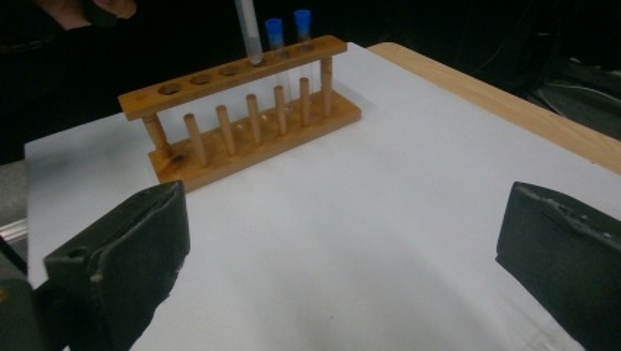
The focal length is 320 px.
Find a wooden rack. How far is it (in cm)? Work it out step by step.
Position in the image: (220, 149)
Opposite edges: (153, 143), (333, 89)
Size in pixels = sqrt((333 - 153)^2 + (143 - 89)^2) = 188 px
True size ≈ 19.9 cm
Depth = focal length * true size / size in pixels = 320 * 19.9 / 188 = 33.9 cm
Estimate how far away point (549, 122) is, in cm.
41.1
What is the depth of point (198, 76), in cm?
31.2
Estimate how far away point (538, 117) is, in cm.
41.9
